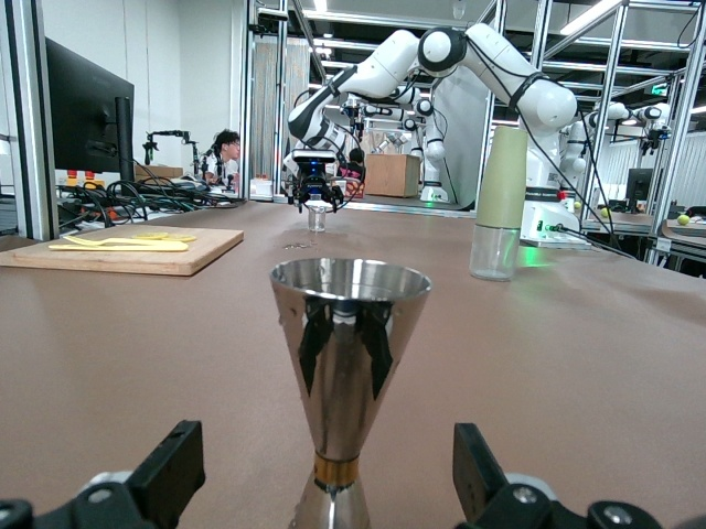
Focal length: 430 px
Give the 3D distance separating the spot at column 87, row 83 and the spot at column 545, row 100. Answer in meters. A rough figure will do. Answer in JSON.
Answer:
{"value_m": 1.23}
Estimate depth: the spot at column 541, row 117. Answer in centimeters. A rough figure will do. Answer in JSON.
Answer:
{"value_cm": 104}
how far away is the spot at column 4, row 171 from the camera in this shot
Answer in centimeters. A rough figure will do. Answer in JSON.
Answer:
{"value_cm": 65}
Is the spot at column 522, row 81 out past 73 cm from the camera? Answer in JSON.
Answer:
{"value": true}
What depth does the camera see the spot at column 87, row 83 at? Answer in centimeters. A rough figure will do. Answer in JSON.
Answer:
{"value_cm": 119}
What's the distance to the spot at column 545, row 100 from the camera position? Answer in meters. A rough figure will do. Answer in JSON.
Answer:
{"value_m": 1.02}
